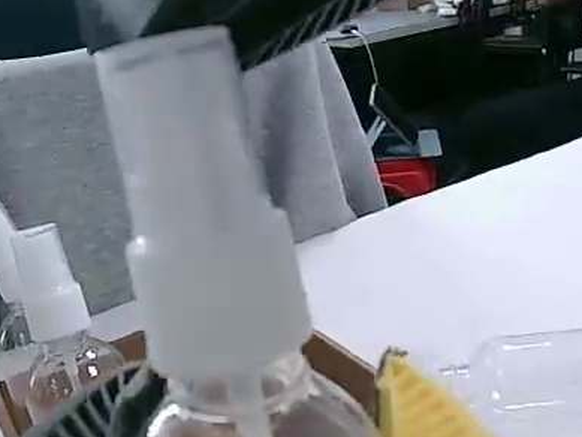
- the surface at column 109, row 400 observed depth: 13.8 centimetres
- range to the surface at column 361, row 252: 54.6 centimetres
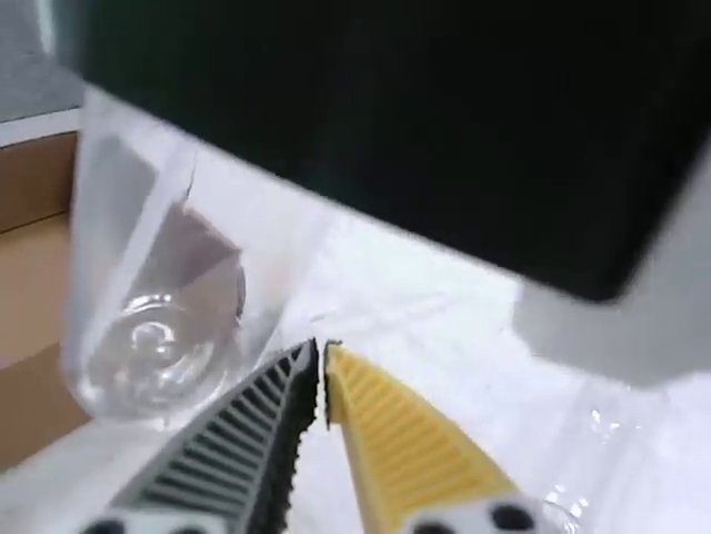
- the surface at column 324, row 261 observed depth: 34.0 centimetres
- range to the surface at column 666, row 518: 22.1 centimetres
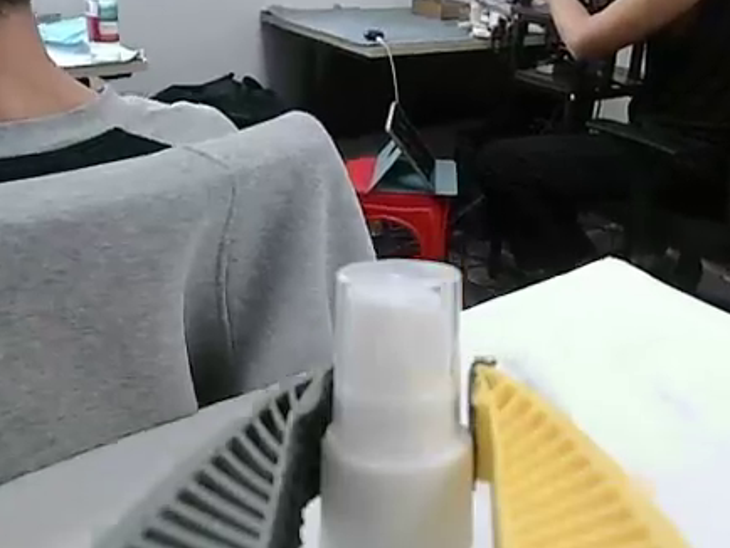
- the surface at column 592, row 286 observed depth: 67.5 centimetres
- range to the surface at column 542, row 246: 186.3 centimetres
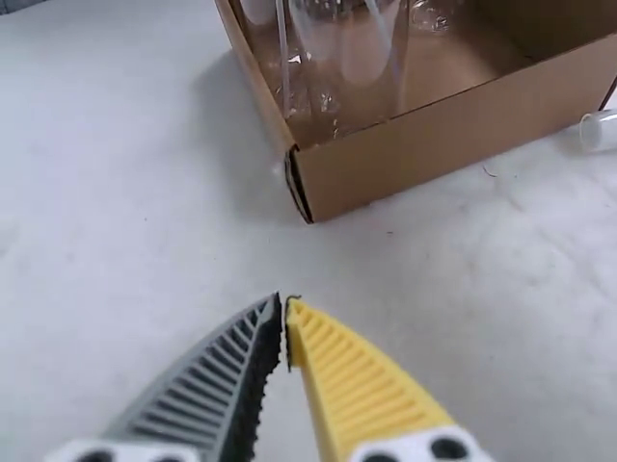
- the surface at column 336, row 347 observed depth: 10.9 centimetres
- range to the surface at column 119, row 155: 25.8 centimetres
